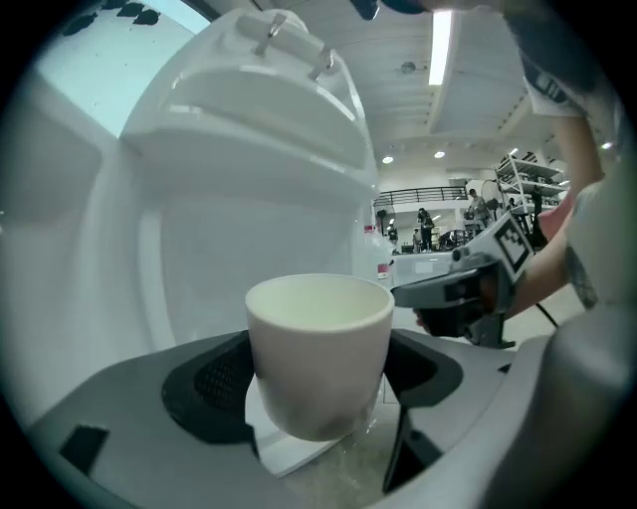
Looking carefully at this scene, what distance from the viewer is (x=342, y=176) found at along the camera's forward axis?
0.534ft

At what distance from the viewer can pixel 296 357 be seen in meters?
0.070

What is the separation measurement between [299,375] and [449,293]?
0.597 feet

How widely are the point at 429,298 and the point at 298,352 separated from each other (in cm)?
17.1

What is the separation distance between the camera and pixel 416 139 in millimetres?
2313

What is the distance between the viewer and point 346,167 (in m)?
0.162

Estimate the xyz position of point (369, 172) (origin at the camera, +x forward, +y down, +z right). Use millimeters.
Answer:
(194, -120, 75)

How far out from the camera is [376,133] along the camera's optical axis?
249.6 cm

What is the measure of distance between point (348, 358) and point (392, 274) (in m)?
1.079

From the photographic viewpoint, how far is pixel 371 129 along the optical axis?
2.452 meters

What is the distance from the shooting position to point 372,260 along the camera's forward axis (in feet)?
3.100

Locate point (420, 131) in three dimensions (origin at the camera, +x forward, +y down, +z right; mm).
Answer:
(2156, -2513, 2081)

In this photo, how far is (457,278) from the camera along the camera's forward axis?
13.8cm

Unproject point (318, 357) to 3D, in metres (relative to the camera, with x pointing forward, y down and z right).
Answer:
(0.069, 0.052, 0.001)

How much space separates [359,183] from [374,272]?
2.761 feet

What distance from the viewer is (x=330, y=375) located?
0.071 metres
